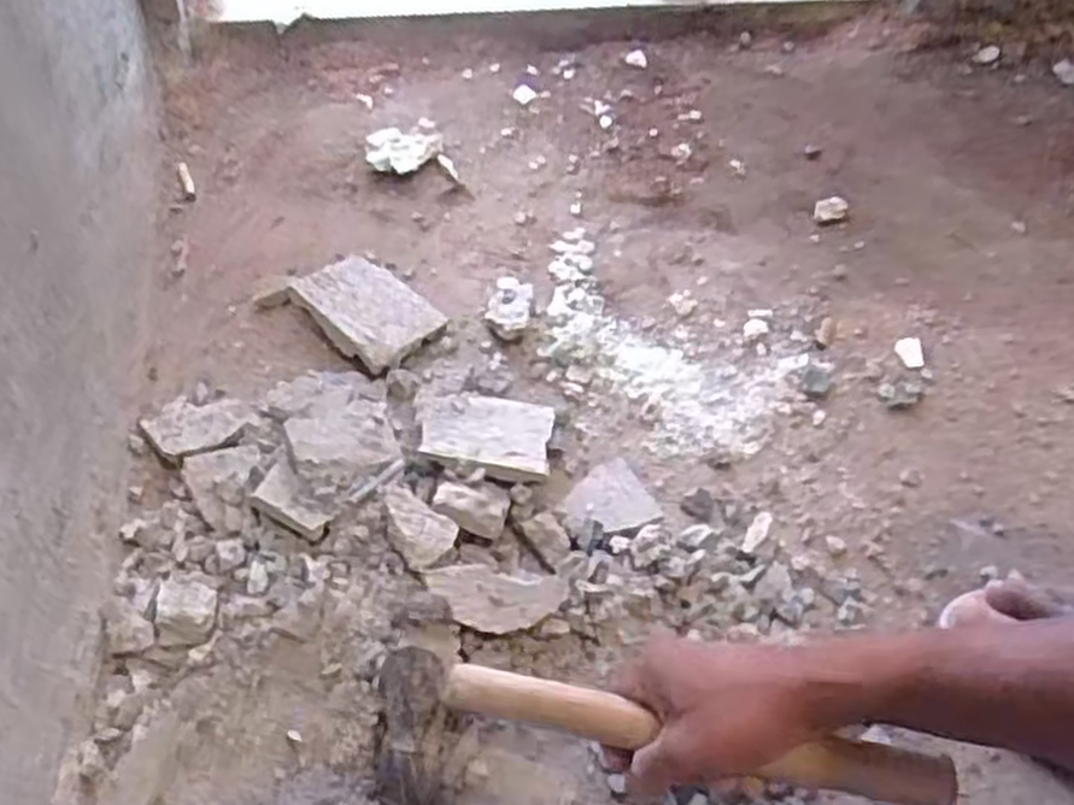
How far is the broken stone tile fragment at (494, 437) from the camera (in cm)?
68.3
